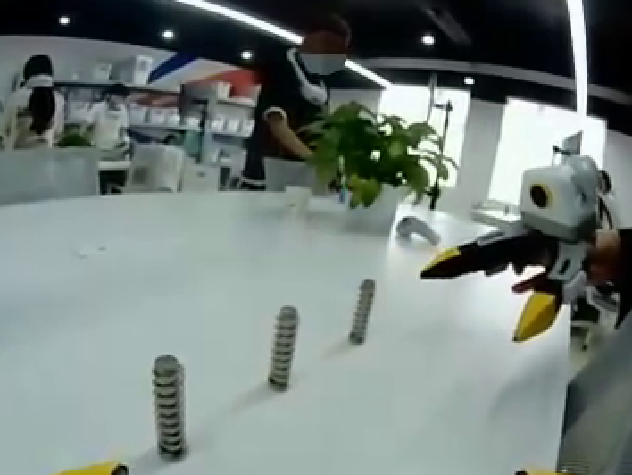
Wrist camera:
Find the distance between the point at (493, 79) and the camera. In cm, please. Number only.
Answer:
423
How far apart, point to point, are the point at (493, 79) and the springs at (282, 347) in cm? Number only.
Answer:
509
What distance separates the springs at (282, 347) from the camera in cm? Number only.
Answer:
24
